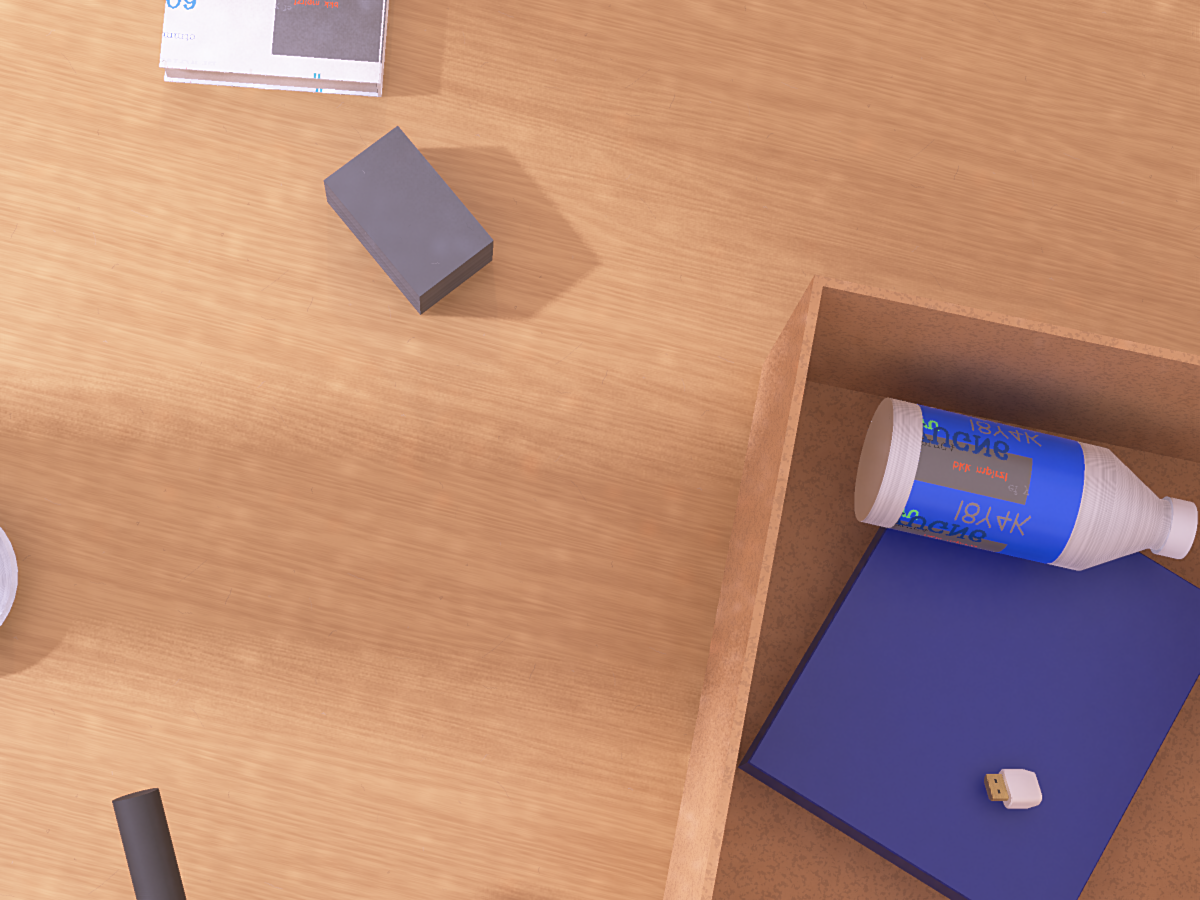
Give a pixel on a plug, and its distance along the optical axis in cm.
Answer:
(1014,788), 106.9 cm

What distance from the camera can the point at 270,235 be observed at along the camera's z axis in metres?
1.161

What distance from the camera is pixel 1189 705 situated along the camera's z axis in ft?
3.736

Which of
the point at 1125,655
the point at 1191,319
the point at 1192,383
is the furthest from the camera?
the point at 1191,319

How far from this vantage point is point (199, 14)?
1163mm

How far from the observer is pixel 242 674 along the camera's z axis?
3.644ft

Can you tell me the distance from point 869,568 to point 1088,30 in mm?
353

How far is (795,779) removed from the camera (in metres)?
1.077

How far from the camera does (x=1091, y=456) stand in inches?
41.89

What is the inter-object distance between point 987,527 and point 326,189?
39.3 centimetres

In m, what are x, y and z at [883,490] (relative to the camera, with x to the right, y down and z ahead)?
(0.139, 0.020, 1.046)

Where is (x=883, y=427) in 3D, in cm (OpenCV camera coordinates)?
(14.2, -1.1, 106.8)

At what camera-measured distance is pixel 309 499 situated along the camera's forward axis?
1.132 m

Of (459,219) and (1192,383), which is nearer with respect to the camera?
(1192,383)

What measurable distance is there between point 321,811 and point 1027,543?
38.5 centimetres

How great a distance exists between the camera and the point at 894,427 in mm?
1047

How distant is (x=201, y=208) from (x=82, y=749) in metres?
0.298

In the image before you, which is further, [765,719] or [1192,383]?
[765,719]
